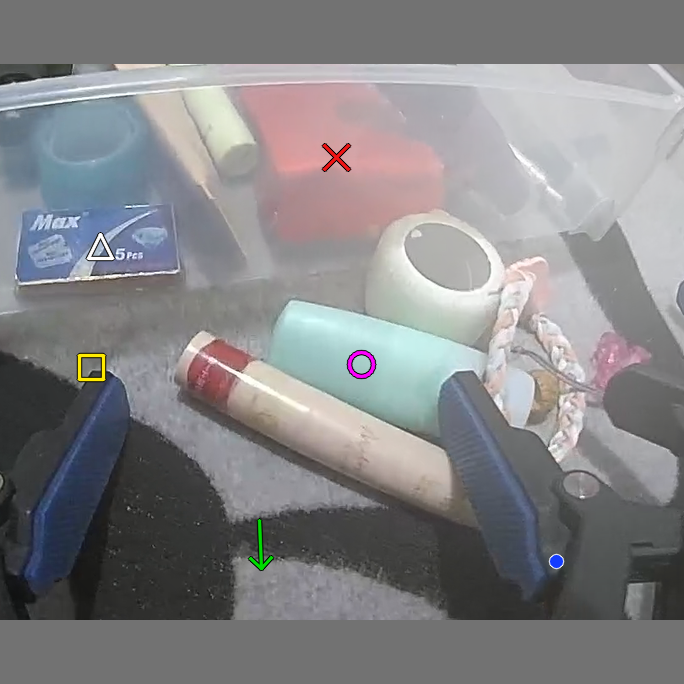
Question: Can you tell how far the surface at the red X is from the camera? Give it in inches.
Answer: about 4.5 inches

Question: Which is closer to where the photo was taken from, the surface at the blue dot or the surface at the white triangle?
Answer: the surface at the blue dot

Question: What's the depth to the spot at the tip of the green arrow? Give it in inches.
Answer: about 4.3 inches

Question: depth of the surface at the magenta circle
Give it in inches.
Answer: about 5.0 inches

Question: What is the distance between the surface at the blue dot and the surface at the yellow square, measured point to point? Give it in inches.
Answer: about 4.5 inches

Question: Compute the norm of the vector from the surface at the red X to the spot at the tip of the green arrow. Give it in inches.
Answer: about 3.8 inches

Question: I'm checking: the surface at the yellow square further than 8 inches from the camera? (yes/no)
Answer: no

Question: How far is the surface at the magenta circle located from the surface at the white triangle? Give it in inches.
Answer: about 2.8 inches

